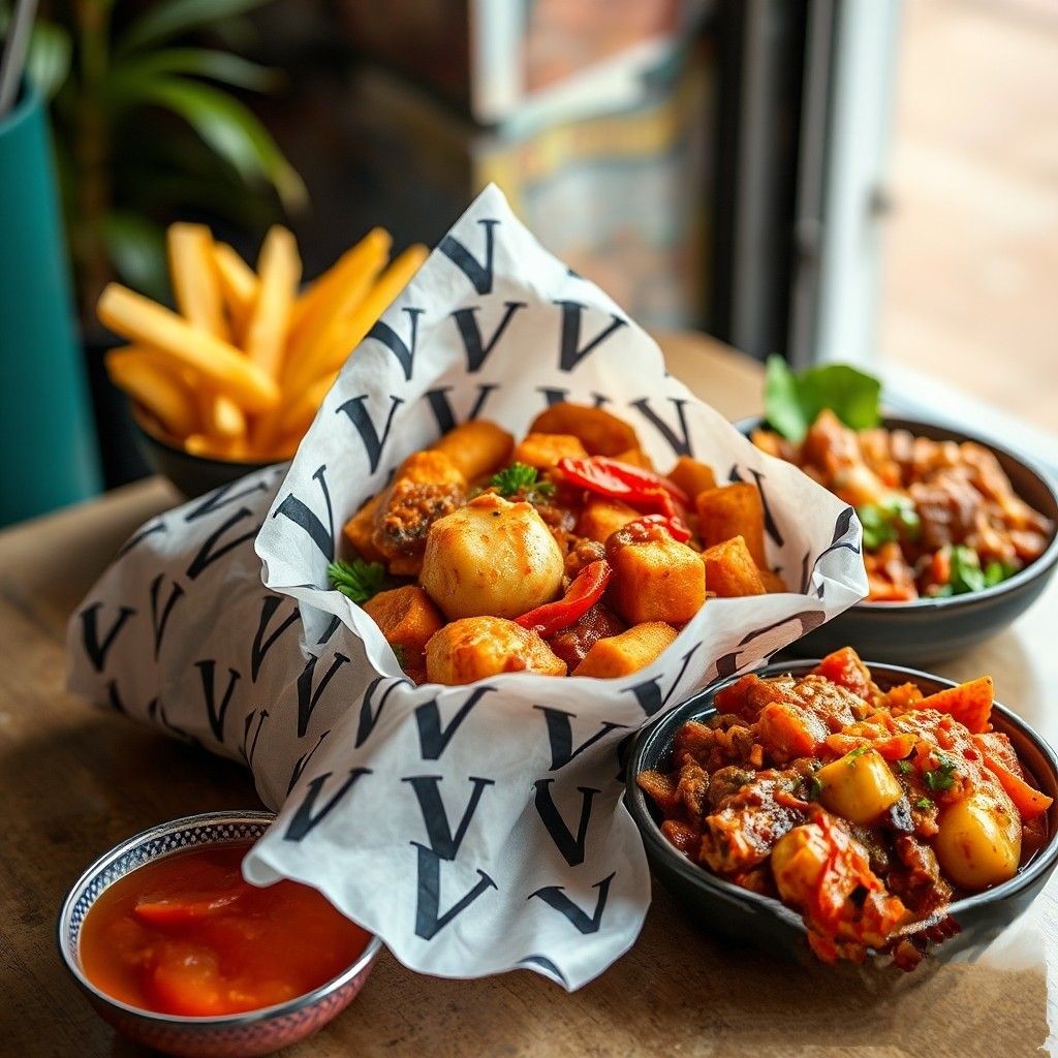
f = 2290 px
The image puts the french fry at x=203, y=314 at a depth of 94.8 cm.
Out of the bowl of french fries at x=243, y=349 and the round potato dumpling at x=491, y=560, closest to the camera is the round potato dumpling.
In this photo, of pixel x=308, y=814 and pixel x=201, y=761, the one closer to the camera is pixel x=308, y=814.
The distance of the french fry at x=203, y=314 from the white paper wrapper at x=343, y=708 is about 28.8 cm.
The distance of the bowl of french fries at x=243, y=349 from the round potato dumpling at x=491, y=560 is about 27.7 cm.
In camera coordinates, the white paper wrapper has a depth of 71.1 cm.
